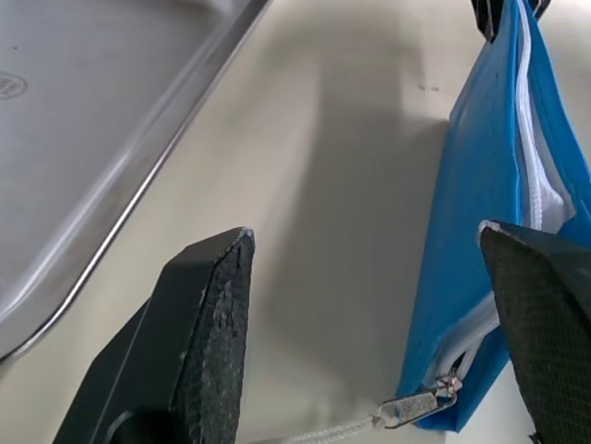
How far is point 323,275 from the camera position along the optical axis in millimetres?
193

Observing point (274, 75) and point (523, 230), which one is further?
point (274, 75)

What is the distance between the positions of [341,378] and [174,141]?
0.368 feet

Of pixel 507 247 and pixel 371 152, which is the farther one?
pixel 371 152

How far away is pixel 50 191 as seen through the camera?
0.669ft

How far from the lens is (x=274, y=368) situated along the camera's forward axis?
16.8 centimetres

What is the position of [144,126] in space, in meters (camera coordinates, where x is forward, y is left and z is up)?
(0.235, 0.067, 0.042)

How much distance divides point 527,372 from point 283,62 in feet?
0.80

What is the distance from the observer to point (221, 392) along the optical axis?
0.07 metres

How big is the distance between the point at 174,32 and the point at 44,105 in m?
0.09

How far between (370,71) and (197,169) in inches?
4.97

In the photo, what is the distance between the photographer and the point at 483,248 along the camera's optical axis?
0.11 m

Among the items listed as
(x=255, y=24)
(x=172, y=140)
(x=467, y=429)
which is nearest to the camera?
(x=467, y=429)

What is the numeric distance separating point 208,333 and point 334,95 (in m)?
0.22

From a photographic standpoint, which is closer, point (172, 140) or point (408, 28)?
point (172, 140)

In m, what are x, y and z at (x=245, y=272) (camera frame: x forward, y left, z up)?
(0.093, 0.008, -0.009)

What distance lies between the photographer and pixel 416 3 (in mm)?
368

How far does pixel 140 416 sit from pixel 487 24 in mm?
223

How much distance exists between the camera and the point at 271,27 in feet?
1.05

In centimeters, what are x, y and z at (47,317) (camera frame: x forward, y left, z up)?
(14.7, 6.7, -2.6)

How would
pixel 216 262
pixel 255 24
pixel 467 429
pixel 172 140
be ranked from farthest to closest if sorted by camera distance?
pixel 255 24
pixel 172 140
pixel 467 429
pixel 216 262

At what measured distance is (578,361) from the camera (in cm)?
6.6

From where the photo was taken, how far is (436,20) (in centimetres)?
35.3
